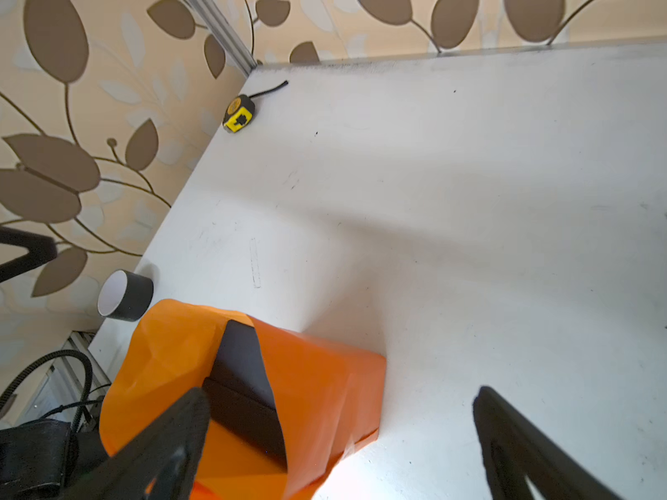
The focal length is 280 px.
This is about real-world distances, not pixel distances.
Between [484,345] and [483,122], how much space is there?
278mm

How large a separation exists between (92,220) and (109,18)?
0.373 m

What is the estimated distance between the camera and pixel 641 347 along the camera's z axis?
9.47 inches

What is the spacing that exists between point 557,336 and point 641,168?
18.9 centimetres

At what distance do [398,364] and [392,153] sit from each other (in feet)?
0.935

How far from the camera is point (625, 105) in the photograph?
313mm

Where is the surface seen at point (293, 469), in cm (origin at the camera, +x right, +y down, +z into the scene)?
(-2.1, 10.8, 14.9)

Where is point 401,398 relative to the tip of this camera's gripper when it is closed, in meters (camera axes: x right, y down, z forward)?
(0.072, 0.102, 0.211)

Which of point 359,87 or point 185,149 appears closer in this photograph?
point 359,87

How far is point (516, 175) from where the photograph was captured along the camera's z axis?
33.8 centimetres

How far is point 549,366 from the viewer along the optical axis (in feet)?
0.863

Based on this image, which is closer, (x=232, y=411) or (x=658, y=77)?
(x=232, y=411)

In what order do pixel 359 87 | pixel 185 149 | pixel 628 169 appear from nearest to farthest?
pixel 628 169 < pixel 359 87 < pixel 185 149

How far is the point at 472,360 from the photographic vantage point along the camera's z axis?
0.291 m

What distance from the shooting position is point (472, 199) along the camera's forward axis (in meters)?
0.351

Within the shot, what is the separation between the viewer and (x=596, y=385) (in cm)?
24.5

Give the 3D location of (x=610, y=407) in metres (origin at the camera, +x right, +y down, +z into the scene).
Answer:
(0.236, 0.125, 0.236)

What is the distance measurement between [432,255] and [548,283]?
0.118 metres

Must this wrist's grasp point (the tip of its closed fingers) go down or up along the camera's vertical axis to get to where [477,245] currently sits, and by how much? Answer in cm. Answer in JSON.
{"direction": "up", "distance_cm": 5.4}

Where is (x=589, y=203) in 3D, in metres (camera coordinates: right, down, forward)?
(0.274, -0.046, 0.295)

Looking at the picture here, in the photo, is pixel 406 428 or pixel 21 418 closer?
pixel 406 428

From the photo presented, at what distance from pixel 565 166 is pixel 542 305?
0.516ft

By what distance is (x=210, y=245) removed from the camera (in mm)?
540

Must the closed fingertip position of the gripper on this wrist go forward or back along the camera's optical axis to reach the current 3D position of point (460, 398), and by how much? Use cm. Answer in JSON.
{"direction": "forward", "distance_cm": 18.8}

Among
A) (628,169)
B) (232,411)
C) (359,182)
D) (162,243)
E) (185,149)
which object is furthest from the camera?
(185,149)

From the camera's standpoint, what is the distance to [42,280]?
57.3 centimetres

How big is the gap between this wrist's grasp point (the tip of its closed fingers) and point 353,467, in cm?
26.8
